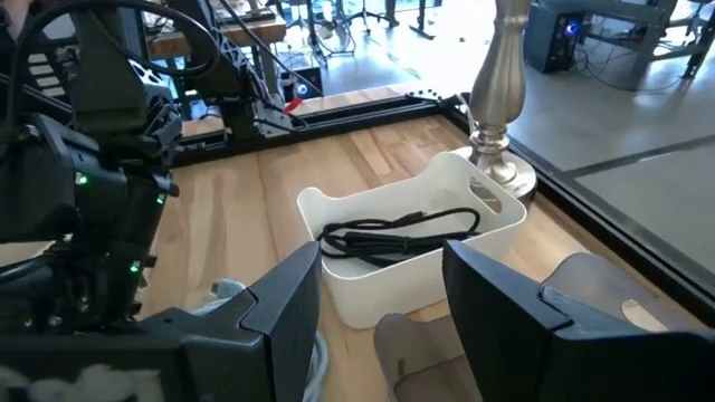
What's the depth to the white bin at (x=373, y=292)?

Roughly 301 mm.

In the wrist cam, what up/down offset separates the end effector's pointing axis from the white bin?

122 mm down in the wrist view.

